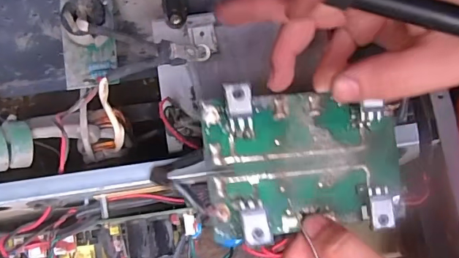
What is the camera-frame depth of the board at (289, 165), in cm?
26.5
